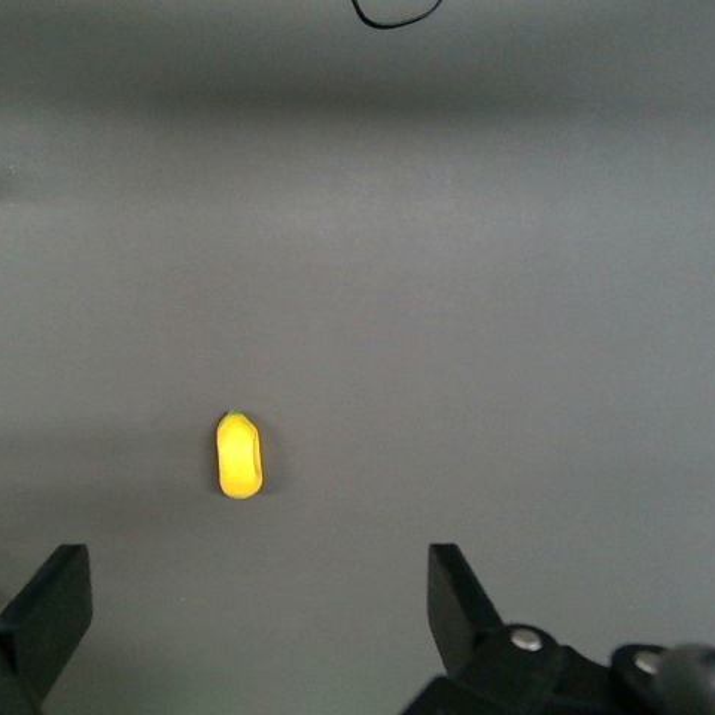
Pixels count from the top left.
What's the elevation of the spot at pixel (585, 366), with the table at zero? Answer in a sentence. The spot at pixel (585, 366) is 0.0 cm above the table.
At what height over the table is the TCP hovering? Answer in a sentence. The tool tip's height over the table is 43.6 cm.
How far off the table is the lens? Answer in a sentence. The lens's height over the table is 58.1 cm.
